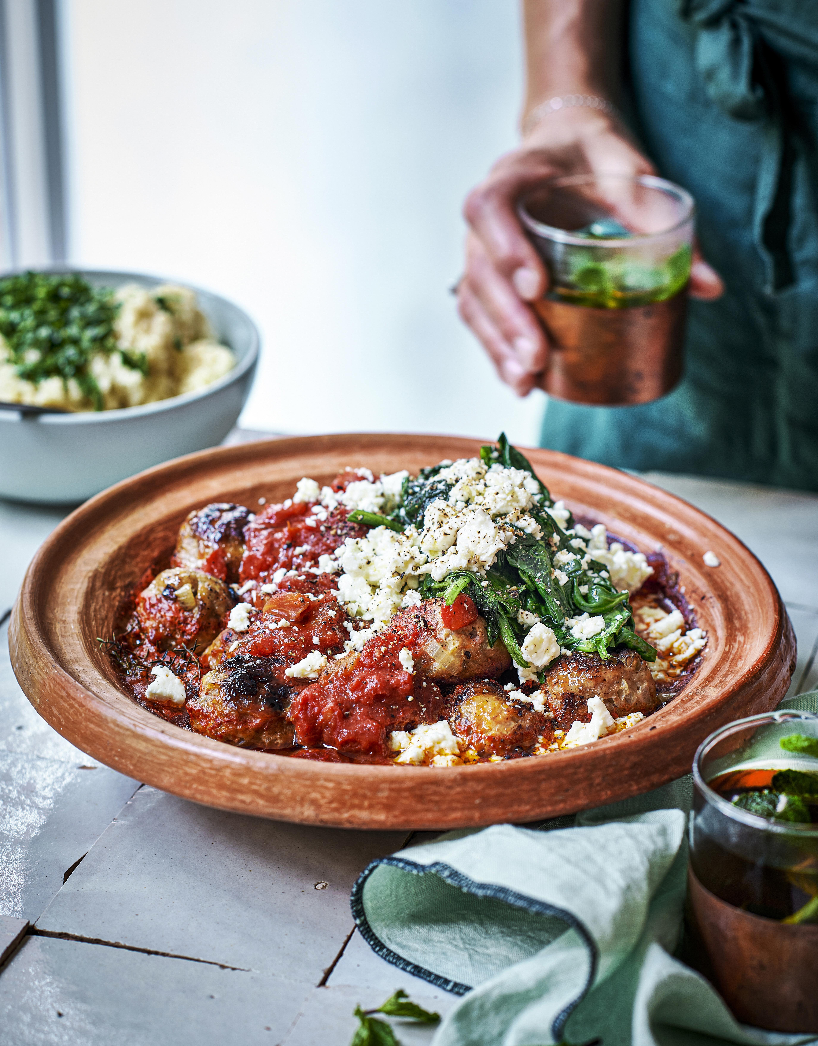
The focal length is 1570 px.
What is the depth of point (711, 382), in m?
0.968
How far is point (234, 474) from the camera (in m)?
0.687
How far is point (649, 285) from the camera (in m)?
0.705
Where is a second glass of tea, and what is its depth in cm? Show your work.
Location: (612, 284)
Opposite edges: (608, 175), (618, 405)
Size in the image = √((618 - 608)² + (405 - 175)²) = 230 px
Physical size ≈ 10.6 cm
Distance from the camera = focal length · physical size / size in the image = 1570 · 10.6 / 230 = 72.4 cm
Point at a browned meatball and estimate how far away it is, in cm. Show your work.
Location: (600, 683)
Opposite edges: (545, 683), (655, 684)
Size in the image = √((655 - 545)² + (684 - 683)²) = 110 px
Physical size ≈ 3.8 cm
Distance from the camera = focal length · physical size / size in the image = 1570 · 3.8 / 110 = 54.2 cm
